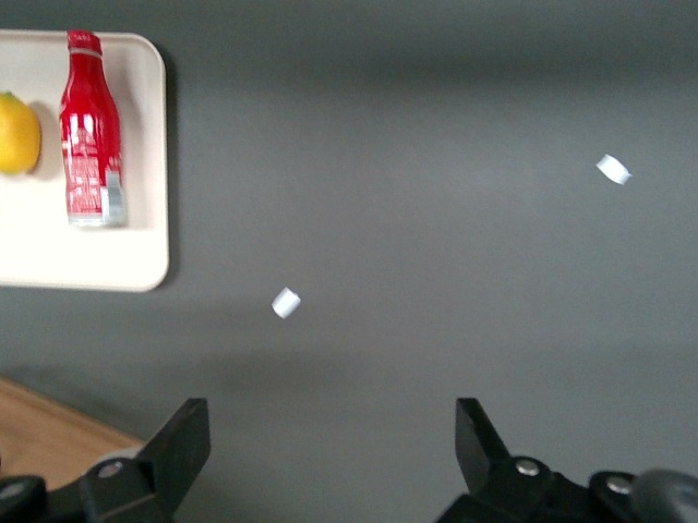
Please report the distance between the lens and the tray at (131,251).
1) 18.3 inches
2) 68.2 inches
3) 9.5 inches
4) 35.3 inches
1
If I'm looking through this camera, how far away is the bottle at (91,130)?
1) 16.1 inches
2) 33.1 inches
1
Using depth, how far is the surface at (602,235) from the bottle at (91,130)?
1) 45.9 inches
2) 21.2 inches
2
